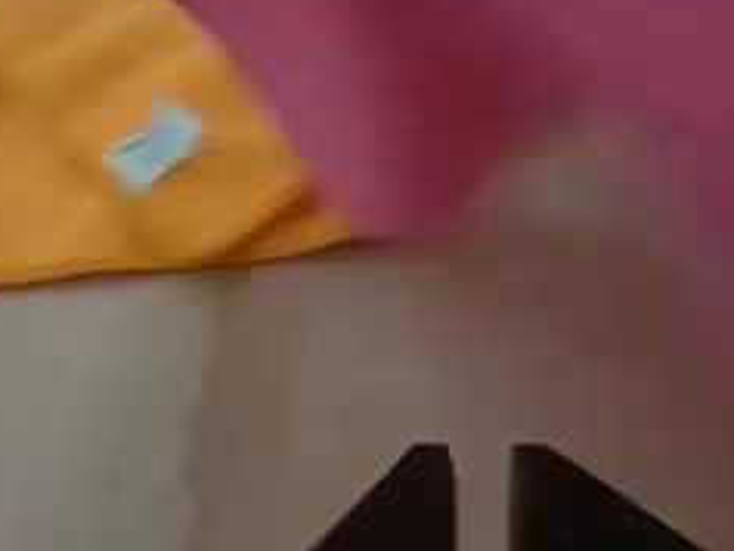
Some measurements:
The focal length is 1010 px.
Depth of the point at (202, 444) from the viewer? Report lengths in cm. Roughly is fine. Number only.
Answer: 24
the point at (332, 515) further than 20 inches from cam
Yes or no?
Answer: No.
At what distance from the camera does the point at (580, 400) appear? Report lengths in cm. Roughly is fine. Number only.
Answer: 22
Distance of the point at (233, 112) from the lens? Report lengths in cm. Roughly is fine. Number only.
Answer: 29
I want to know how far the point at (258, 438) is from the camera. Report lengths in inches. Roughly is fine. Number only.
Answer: 9
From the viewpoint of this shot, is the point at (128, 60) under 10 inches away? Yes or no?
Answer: No.
